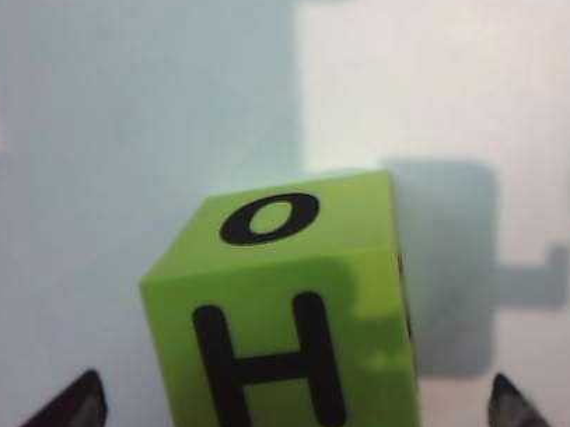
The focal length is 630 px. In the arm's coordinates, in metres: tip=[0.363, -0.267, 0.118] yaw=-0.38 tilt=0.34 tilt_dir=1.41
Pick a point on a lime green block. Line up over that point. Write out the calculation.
Lime green block: at (276, 303)
Spot straight below the gripper: (316, 321)
Offset right in the picture ≈ -0.008 m
Offset up in the picture ≈ 0.003 m
Picture right, in the arm's axes = (cos(yaw), sin(yaw)) = (cos(-0.38), sin(-0.38)) = (0.929, -0.371)
Picture up, in the arm's axes = (-sin(yaw), cos(yaw)) = (0.371, 0.929)
Move = offset right · picture right + offset up · picture up = -0.008 · (0.929, -0.371) + 0.003 · (0.371, 0.929) = (-0.006, 0.006) m
Target = tip + move = (0.363, -0.267) + (-0.006, 0.006) = (0.357, -0.261) m
Length of the move = √((-0.006)² + 0.006²) = 0.008 m
Lined up before the move (within 0.02 m)? 0.008 < 0.02, so yes
